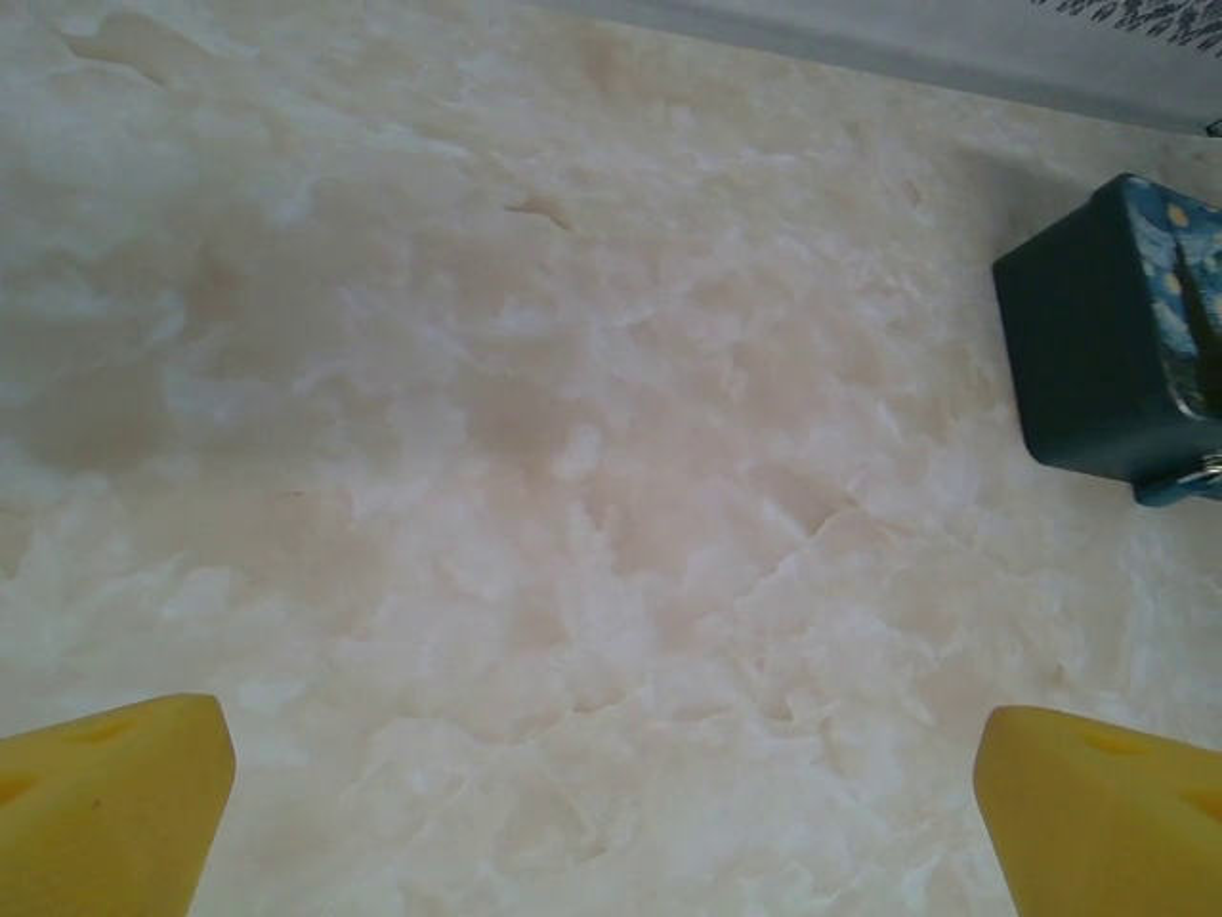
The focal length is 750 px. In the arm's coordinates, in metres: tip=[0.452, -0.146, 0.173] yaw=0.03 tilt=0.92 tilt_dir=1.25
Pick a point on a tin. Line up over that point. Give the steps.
Tin: pixel (1108, 344)
Going straight down, the gripper lands at: (392, 755)
Gap right in the image ≈ 0.296 m
Gap up in the image ≈ 0.179 m
Image right, in the arm's axes = (cos(yaw), sin(yaw)) = (cos(0.03), sin(0.03)) = (1.000, 0.030)
Image up, in the arm's axes = (-sin(yaw), cos(yaw)) = (-0.030, 1.000)
Move = gap right · image right + gap up · image up = 0.296 · (1.000, 0.030) + 0.179 · (-0.030, 1.000) = (0.291, 0.188) m
Target = tip + move = (0.452, -0.146) + (0.291, 0.188) = (0.743, 0.042) m
Distance to move = √(0.291² + 0.188²) = 0.346 m
Lined up to begin with (within 0.02 m)? 0.346 ≥ 0.02, so no
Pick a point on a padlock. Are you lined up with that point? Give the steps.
Padlock: pixel (1196, 474)
Going straight down, the gripper lands at: (392, 755)
Gap right in the image ≈ 0.375 m
Gap up in the image ≈ 0.135 m
Image right, in the arm's axes = (cos(yaw), sin(yaw)) = (cos(0.03), sin(0.03)) = (1.000, 0.030)
Image up, in the arm's axes = (-sin(yaw), cos(yaw)) = (-0.030, 1.000)
Move = gap right · image right + gap up · image up = 0.375 · (1.000, 0.030) + 0.135 · (-0.030, 1.000) = (0.371, 0.146) m
Target = tip + move = (0.452, -0.146) + (0.371, 0.146) = (0.823, 0.000) m
Distance to move = √(0.371² + 0.146²) = 0.399 m
Lined up (within 0.02 m)? 0.399 ≥ 0.02, so no
